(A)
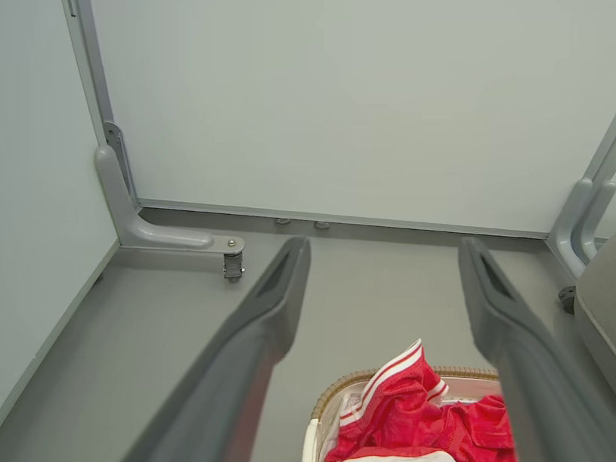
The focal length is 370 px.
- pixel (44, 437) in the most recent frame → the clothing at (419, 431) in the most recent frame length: 0.49 metres
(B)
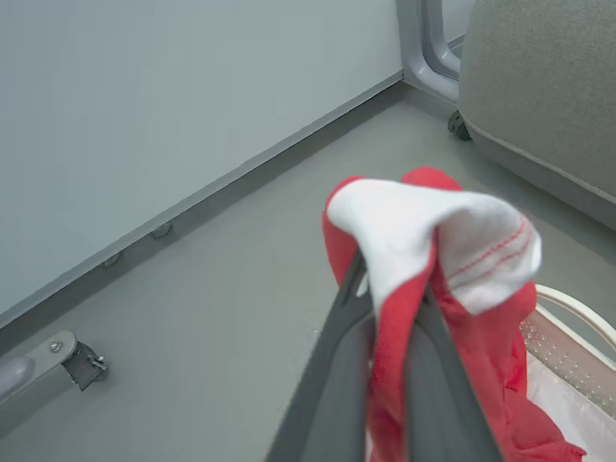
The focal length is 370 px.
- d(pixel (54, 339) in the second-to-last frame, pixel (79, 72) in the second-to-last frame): 0.37 metres
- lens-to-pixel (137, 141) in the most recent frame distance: 0.56 metres
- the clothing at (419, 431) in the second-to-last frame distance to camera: 0.39 metres
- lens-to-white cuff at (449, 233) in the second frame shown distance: 0.09 metres
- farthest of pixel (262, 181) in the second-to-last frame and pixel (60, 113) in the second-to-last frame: pixel (262, 181) in the second-to-last frame
